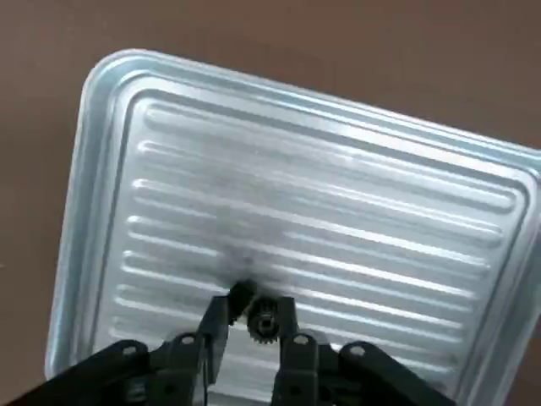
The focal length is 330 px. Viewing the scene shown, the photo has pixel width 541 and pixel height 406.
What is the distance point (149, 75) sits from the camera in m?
0.160

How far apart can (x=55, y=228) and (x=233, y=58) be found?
133 millimetres

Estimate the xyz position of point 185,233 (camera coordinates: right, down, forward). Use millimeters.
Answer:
(-47, 14, 178)

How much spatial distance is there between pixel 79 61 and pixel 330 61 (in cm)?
12.8

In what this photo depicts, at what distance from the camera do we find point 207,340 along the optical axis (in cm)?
11.6

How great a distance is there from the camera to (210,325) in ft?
0.406

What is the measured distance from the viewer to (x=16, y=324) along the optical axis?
188mm

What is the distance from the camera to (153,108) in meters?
0.167

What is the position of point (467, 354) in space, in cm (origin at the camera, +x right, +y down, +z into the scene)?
(11.7, 8.8, 19.4)

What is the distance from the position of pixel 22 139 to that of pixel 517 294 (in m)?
0.287

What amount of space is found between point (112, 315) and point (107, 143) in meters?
0.096

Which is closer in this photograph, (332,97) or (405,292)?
(332,97)

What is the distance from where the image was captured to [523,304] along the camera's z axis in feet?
0.613

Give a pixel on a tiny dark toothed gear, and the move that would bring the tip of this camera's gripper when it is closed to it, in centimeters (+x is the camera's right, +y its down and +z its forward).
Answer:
[262, 321], offset (0.3, 1.1, 2.0)

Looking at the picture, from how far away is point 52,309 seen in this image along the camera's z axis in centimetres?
17.2

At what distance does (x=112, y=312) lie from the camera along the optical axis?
0.607 feet
